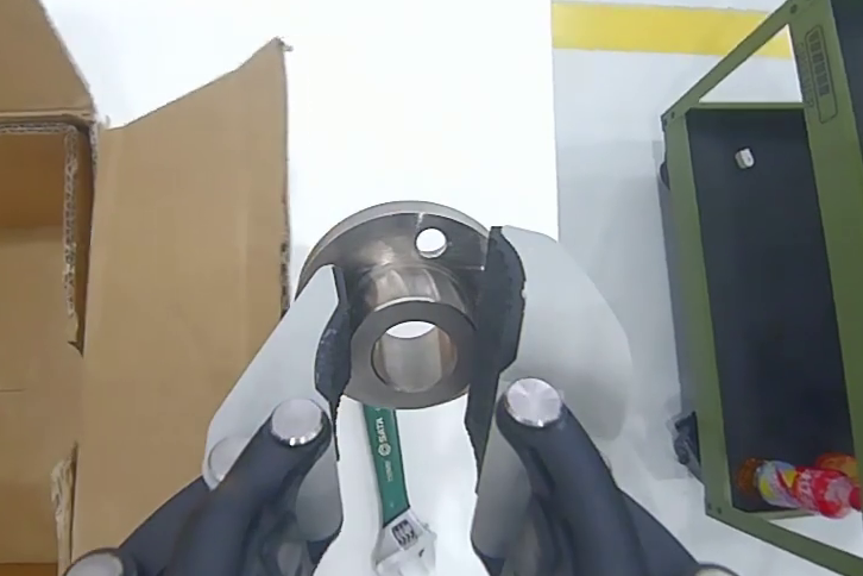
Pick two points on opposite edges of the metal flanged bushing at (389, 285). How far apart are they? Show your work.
True size ≈ 4.8 cm
Edge pixels: (375, 405), (400, 203)
Apparent size = sqrt((400 - 375)^2 + (405 - 203)^2) = 204 px
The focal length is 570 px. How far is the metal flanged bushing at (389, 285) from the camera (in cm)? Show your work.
Distance = focal length * true size / apparent size = 570 * 4.8 / 204 = 13.4 cm
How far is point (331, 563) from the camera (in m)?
0.372
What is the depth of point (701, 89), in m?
0.843
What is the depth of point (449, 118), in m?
0.411
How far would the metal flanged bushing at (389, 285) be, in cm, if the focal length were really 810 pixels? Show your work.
Distance = focal length * true size / apparent size = 810 * 4.8 / 204 = 19.1 cm
